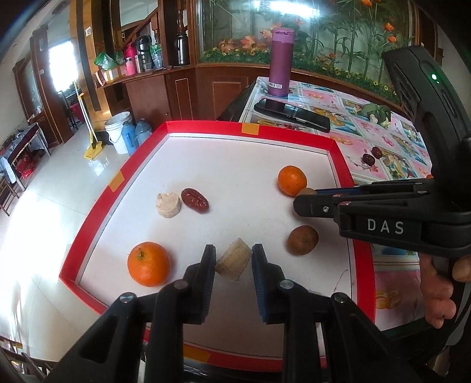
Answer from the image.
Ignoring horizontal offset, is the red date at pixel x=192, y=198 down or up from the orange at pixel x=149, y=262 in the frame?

up

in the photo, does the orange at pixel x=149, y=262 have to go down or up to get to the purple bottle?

up

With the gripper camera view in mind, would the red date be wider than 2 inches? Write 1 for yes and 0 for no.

0

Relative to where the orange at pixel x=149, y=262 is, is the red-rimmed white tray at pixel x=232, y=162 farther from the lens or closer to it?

farther

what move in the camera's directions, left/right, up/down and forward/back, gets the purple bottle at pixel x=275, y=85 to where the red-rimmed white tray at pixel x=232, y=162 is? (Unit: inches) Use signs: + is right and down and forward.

[-4.8, 11.2, -8.2]

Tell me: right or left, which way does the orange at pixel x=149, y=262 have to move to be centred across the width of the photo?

right

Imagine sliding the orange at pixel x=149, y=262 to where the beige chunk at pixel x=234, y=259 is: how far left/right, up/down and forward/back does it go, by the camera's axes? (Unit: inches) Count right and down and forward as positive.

[2.3, -0.2, -0.1]

